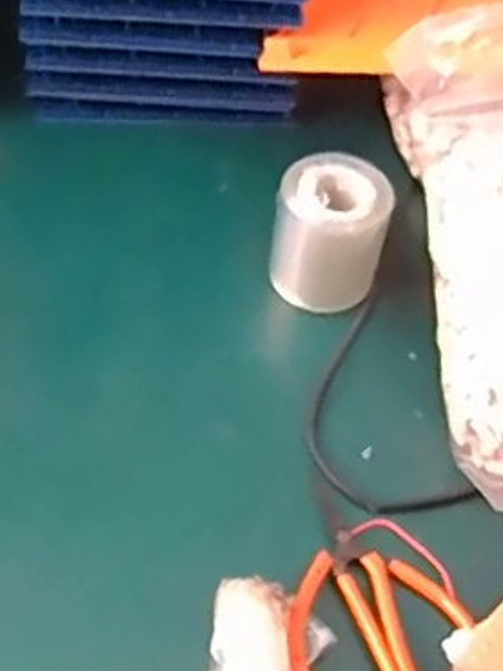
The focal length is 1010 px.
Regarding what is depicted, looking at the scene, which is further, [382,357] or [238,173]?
[238,173]

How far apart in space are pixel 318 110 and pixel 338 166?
13.2 centimetres

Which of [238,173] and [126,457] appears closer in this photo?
[126,457]

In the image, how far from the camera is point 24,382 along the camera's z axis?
49.6 cm

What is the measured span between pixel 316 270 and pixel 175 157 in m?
0.15

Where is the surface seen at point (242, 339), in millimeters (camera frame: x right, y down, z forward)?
(-5, 2, 536)

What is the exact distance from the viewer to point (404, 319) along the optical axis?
0.54 m

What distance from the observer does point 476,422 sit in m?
0.47

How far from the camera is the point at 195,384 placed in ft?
1.67

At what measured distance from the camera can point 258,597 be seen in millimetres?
408

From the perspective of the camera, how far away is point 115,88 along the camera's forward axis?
61.7 cm

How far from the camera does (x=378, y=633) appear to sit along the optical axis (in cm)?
42.8

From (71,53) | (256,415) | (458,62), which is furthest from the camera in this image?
(71,53)

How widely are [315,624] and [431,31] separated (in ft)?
0.88

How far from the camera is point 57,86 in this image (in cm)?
61.8

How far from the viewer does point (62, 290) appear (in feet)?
1.76

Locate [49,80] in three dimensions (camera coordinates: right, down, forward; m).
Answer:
(-0.125, -0.157, 0.615)

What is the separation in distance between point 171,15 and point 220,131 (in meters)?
0.08

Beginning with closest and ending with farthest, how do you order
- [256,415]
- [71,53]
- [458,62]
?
[458,62], [256,415], [71,53]

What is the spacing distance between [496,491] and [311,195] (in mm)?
169

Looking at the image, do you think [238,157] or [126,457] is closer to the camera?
[126,457]

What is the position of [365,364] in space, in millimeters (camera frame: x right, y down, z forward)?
(59, 15, 521)

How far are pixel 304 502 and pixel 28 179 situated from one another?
262 millimetres
